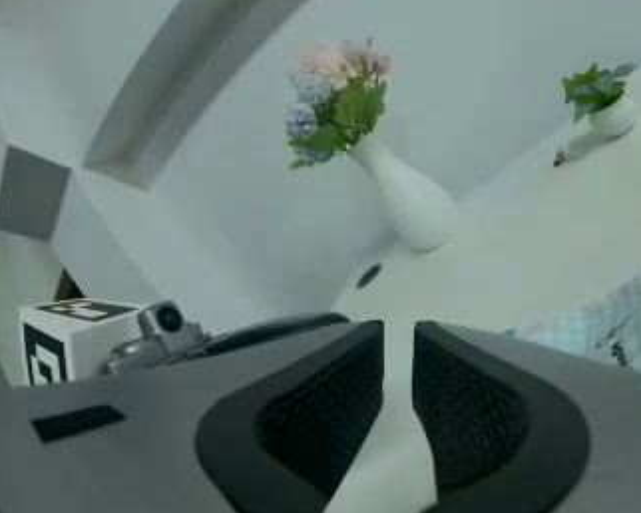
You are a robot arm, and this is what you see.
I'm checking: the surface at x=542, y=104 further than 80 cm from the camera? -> Nope
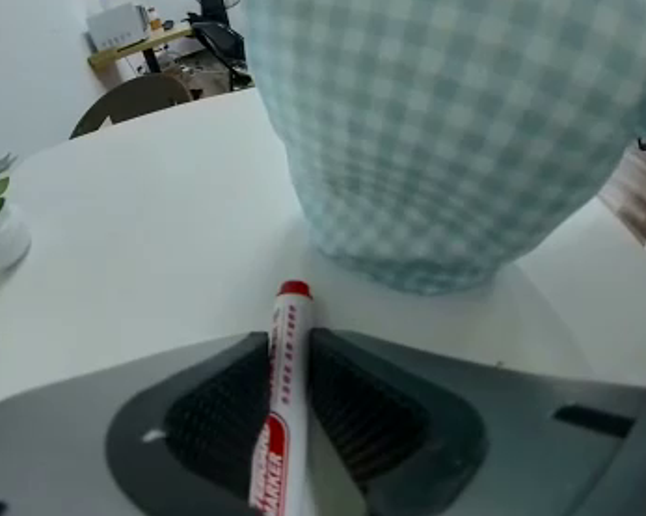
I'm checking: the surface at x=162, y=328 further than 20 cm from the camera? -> Nope
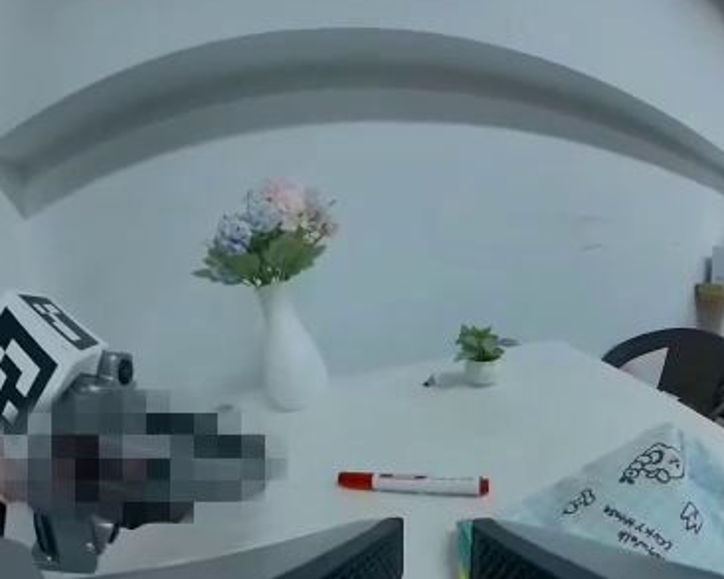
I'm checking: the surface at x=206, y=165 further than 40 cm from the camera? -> Yep
